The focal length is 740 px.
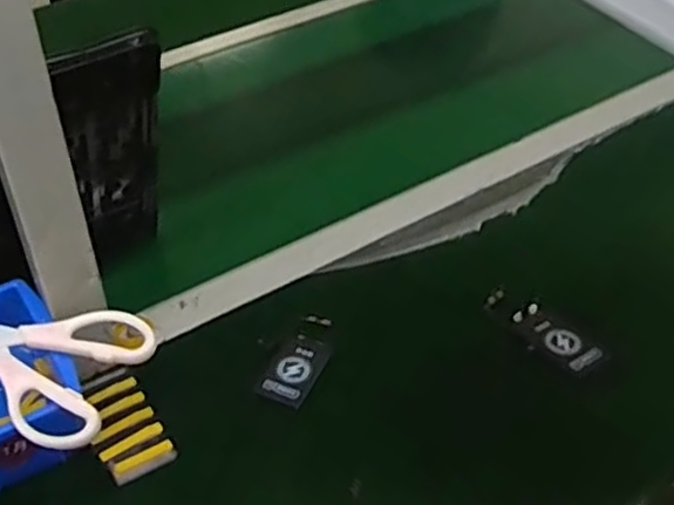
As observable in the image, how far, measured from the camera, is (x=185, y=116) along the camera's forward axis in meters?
0.900

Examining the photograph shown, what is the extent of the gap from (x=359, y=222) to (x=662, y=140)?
0.310 meters

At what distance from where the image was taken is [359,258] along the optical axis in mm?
655

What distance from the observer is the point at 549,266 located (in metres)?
0.646

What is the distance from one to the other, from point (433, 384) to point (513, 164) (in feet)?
0.986

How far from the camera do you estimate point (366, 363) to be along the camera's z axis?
55.7 cm

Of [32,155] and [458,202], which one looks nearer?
[32,155]

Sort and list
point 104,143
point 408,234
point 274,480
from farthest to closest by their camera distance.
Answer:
point 408,234, point 104,143, point 274,480

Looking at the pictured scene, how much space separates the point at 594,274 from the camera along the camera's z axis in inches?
25.30

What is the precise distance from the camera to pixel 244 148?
2.960 ft

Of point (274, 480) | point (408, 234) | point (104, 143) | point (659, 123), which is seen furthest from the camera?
point (659, 123)

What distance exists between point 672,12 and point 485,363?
0.380 meters

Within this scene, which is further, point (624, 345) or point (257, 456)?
point (624, 345)

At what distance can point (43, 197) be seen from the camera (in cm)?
46.1

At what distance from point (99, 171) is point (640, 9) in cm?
43.9

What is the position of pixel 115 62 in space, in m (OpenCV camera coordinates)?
(-0.149, -0.128, 0.485)

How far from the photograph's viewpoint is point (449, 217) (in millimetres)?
699

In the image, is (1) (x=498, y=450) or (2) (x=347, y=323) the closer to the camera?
(1) (x=498, y=450)

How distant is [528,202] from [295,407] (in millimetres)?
317

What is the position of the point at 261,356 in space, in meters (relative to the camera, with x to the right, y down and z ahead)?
(-0.058, 0.079, 0.561)

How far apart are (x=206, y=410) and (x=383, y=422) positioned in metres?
0.124

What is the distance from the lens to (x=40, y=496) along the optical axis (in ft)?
1.536

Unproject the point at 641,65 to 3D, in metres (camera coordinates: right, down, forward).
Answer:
(0.311, -0.195, 0.834)
